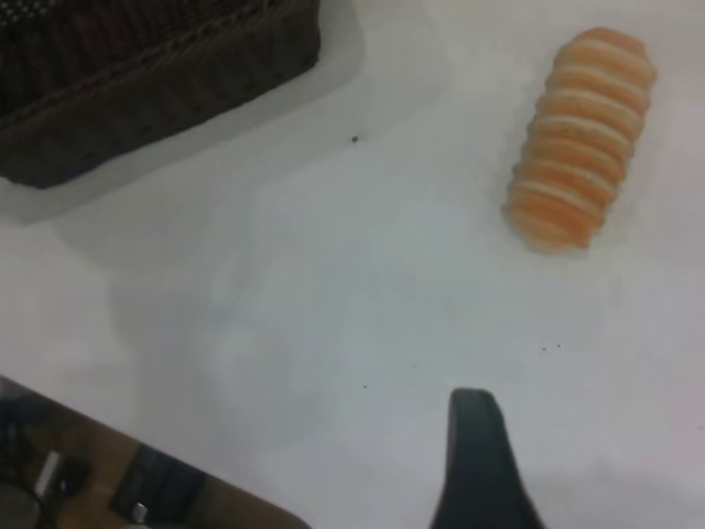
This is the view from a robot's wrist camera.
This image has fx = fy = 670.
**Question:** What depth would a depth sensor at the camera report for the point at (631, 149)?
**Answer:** about 40.7 centimeters

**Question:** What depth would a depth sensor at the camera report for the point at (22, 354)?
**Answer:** about 46.8 centimeters

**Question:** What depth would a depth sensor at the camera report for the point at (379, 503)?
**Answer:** about 39.6 centimeters

